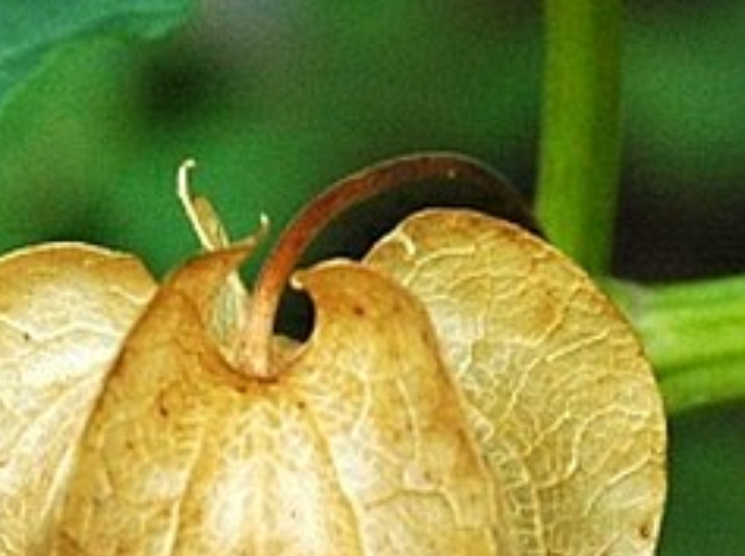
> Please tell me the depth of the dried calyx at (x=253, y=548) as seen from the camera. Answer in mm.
Approx. 204 millimeters.
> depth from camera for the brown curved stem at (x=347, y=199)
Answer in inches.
Approx. 8.5 inches.
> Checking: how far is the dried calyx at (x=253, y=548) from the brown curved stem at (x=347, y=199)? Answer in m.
Approx. 0.018 meters.
